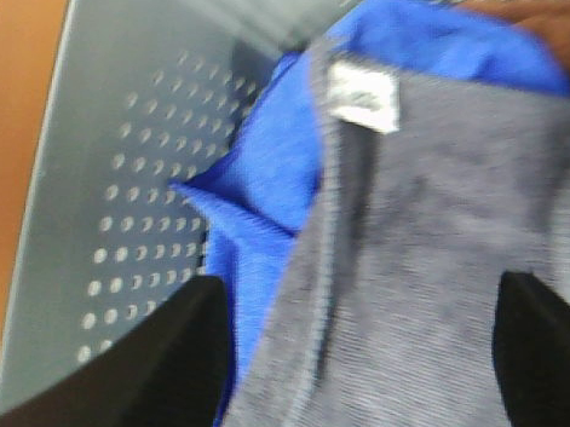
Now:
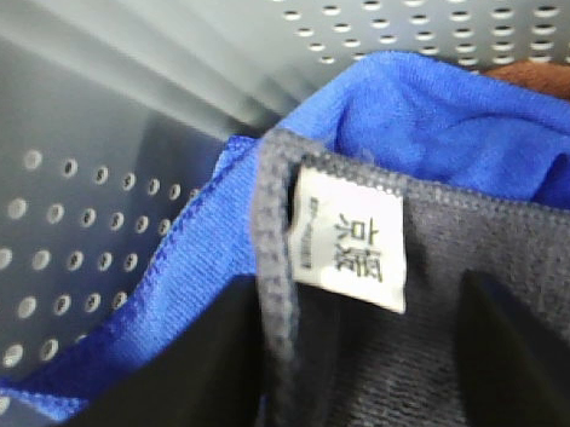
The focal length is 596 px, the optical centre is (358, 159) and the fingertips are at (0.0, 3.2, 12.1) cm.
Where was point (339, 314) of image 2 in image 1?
[361, 138]
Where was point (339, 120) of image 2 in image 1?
[355, 36]
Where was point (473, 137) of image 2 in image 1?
[440, 46]
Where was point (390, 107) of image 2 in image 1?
[387, 28]
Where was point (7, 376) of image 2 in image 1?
[174, 180]
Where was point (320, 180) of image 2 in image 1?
[344, 69]
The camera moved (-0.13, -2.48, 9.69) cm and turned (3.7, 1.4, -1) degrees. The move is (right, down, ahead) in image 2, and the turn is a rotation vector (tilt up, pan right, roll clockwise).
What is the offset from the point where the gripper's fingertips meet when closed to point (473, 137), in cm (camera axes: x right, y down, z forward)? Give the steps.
Match in image 1: (440, 46)
Lens distortion: small
Without the rotation = (440, 46) rotated by (-3.7, -1.4, 1) degrees = (426, 87)
Disparity in y = 87 - 137 = -50 px
Pixels from centre = 87 - 159 = -72 px
Depth = (focal length * move down - pixels from centre * move ahead) / disparity = (596 * (-2.48) - (-72) * 9.69) / (-50) = (-1478.08 - (-697.68)) / (-50) = -780.4 / (-50) = 15.6 cm
Right of the camera = (x - centre x) * depth / focal length = (473 - 358) * 15.6 / 596 = 3.0 cm
Down from the camera = (y - centre y) * depth / focal length = (137 - 159) * 15.6 / 596 = -0.6 cm
Offset = (right, down, depth) - fingertips = (3.0, -0.6, 15.6) - (0.0, 3.2, 12.1) = (3.0, -3.8, 3.5) cm
Between the fingers? no
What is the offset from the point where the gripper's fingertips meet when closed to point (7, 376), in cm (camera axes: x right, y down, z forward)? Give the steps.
Match in image 1: (174, 180)
Lens distortion: small
Without the rotation = (174, 180) rotated by (-3.7, -1.4, 1) degrees = (156, 216)
Disparity in y = 216 - 376 = -160 px
Pixels from centre = 216 - 159 = 57 px
Depth = (focal length * move down - pixels from centre * move ahead) / disparity = (596 * (-2.48) - 57 * 9.69) / (-160) = (-1478.08 - 552.33) / (-160) = -2030.41 / (-160) = 12.7 cm
Right of the camera = (x - centre x) * depth / focal length = (7 - 358) * 12.7 / 596 = -7.5 cm
Down from the camera = (y - centre y) * depth / focal length = (376 - 159) * 12.7 / 596 = 4.6 cm
Offset = (right, down, depth) - fingertips = (-7.5, 4.6, 12.7) - (0.0, 3.2, 12.1) = (-7.5, 1.4, 0.6) cm
Between the fingers? no
